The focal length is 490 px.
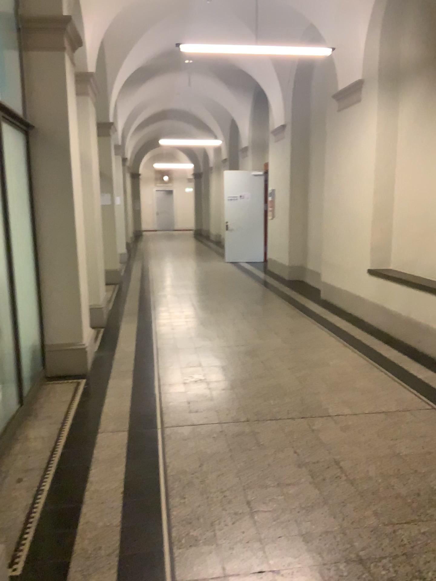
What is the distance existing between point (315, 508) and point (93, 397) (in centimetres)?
207

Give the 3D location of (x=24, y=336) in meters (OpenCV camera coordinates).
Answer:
(-1.41, 0.38, 3.56)

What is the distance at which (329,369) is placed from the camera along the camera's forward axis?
4.39 meters

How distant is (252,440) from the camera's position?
10.3 ft

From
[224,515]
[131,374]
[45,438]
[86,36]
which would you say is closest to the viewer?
[224,515]

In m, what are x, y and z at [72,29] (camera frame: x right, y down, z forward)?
(-1.21, -2.14, 4.08)

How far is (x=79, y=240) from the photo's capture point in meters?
4.53

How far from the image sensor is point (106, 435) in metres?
3.23

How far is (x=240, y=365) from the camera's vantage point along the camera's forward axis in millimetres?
4516

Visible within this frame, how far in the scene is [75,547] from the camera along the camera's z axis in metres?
2.19

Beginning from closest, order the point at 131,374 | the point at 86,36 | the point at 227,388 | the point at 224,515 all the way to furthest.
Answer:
1. the point at 224,515
2. the point at 227,388
3. the point at 131,374
4. the point at 86,36

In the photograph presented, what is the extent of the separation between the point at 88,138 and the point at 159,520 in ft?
12.2

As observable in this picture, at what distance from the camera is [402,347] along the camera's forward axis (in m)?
4.86

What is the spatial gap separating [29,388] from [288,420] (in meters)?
2.01

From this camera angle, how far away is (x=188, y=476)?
108 inches

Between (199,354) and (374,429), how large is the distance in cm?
198

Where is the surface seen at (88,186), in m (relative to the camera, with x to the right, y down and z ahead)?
(-1.28, -0.98, 4.84)

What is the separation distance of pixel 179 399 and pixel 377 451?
151 cm

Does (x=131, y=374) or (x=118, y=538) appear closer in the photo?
(x=118, y=538)

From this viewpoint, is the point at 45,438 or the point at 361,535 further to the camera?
the point at 45,438

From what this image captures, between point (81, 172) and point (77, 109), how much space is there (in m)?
0.57

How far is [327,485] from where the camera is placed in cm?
262
